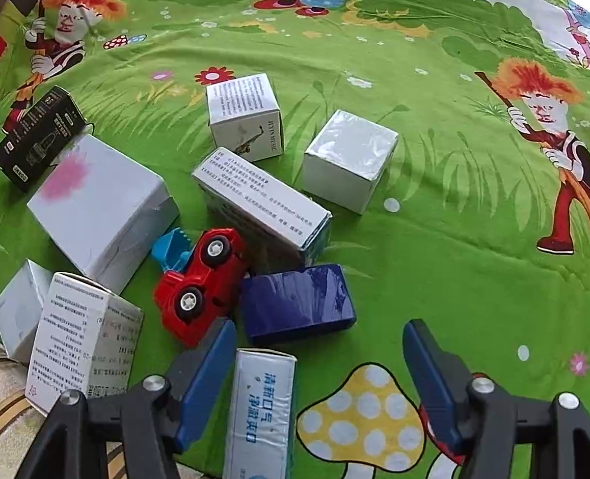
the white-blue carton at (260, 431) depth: 10.3 cm
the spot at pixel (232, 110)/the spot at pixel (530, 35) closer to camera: the spot at pixel (232, 110)
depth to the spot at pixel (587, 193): 19.3 cm
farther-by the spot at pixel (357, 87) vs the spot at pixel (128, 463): 18.9 cm
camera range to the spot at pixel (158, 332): 15.1 cm
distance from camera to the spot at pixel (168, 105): 22.8 cm
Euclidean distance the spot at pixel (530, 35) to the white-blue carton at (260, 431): 48.9 cm
